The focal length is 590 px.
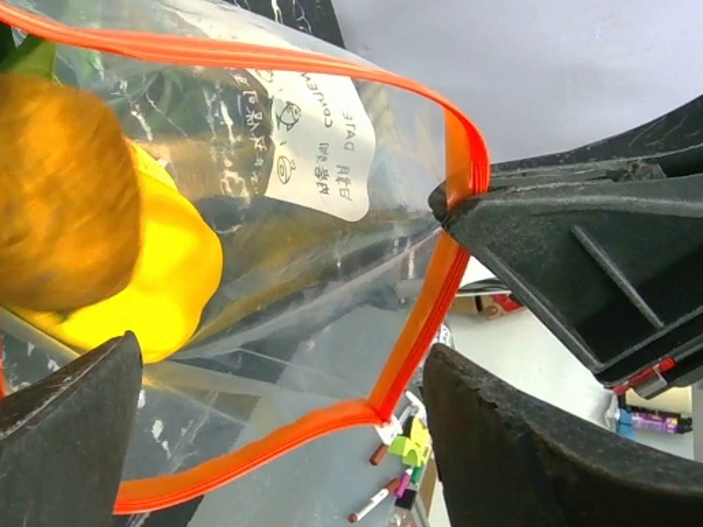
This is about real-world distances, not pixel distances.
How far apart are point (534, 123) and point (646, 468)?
27.21 inches

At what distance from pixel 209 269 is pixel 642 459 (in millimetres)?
159

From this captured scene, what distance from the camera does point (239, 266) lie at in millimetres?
207

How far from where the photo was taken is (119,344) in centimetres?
12.8

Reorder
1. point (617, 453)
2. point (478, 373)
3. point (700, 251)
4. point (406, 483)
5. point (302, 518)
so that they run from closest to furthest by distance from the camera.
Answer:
point (617, 453), point (478, 373), point (700, 251), point (302, 518), point (406, 483)

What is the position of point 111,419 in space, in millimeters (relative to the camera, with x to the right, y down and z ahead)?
(-50, 33, 118)

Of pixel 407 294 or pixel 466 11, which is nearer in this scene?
pixel 407 294

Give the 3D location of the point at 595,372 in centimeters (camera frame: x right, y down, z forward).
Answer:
(7.7, 3.5, 19.6)

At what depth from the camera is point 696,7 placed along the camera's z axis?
1.927 ft

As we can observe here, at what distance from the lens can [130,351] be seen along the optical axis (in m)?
0.13

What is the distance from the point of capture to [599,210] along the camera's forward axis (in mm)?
166

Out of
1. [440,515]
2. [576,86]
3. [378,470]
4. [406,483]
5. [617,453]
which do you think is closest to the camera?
[617,453]

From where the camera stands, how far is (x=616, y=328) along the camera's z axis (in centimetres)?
19.3

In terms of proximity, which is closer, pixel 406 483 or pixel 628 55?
pixel 628 55

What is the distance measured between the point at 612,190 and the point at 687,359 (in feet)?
0.23

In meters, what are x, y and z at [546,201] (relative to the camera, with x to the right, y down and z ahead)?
(0.050, -0.016, 0.159)

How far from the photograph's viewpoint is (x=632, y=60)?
635mm

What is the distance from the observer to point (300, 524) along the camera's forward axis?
0.61 m

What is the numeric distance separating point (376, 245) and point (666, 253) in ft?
0.28

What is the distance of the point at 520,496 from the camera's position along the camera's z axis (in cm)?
8.5

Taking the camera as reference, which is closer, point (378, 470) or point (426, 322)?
point (426, 322)

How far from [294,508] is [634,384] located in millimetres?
475

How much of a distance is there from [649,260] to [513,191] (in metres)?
0.05
